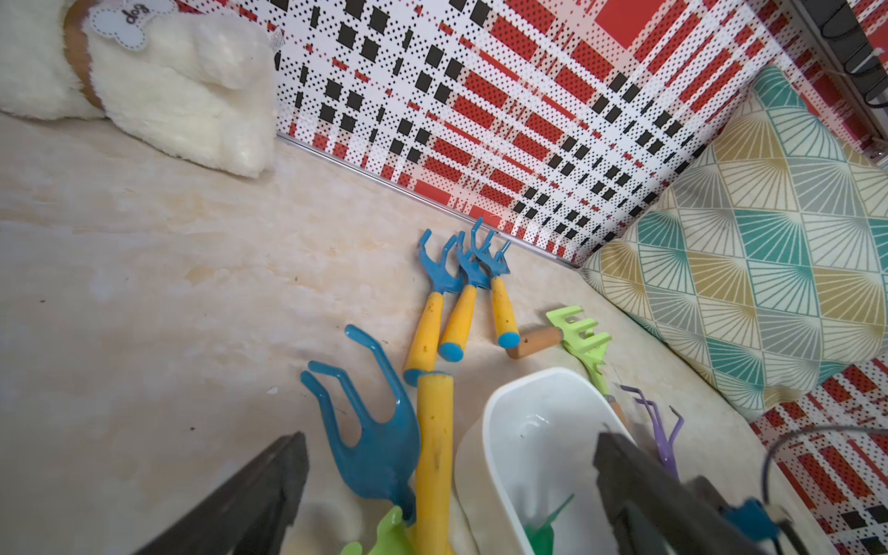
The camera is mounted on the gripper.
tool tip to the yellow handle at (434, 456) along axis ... 59 mm.
